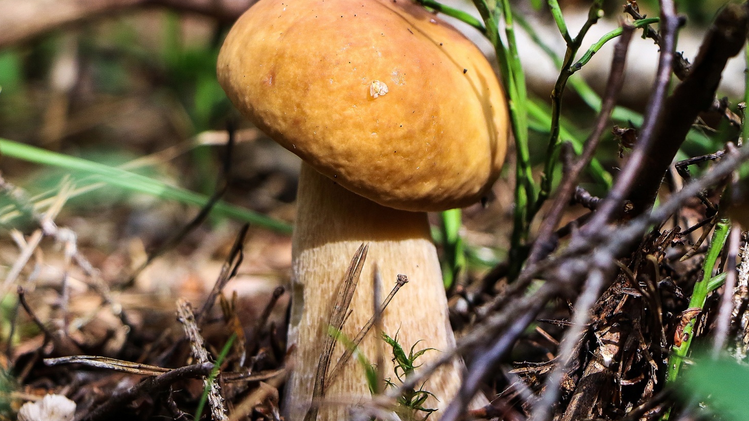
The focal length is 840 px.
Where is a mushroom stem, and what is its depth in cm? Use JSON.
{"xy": [324, 280], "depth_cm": 23.8}
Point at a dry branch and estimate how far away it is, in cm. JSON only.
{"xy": [213, 393], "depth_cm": 20.5}
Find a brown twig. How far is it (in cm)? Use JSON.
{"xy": [664, 64], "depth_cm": 17.9}
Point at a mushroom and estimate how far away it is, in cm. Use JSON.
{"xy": [365, 166], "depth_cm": 20.2}
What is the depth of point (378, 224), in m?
0.236
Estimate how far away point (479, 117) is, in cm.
21.8
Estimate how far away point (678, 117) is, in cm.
18.7
